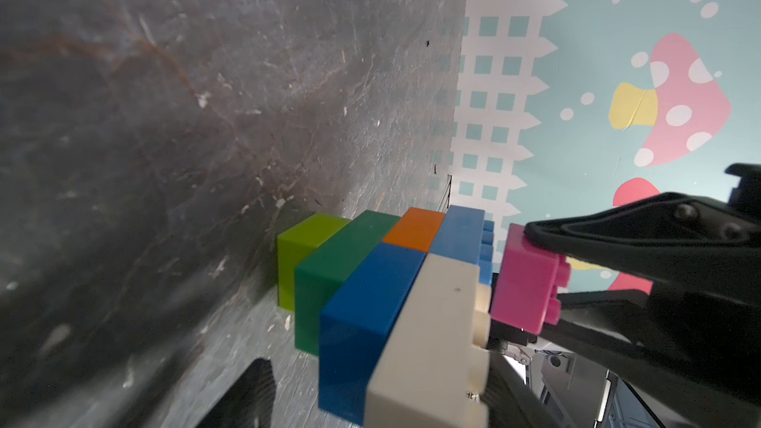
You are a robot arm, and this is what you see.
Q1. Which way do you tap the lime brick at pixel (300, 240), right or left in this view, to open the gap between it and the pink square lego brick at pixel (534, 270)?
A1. Left

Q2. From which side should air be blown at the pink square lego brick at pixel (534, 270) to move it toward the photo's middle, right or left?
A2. Right

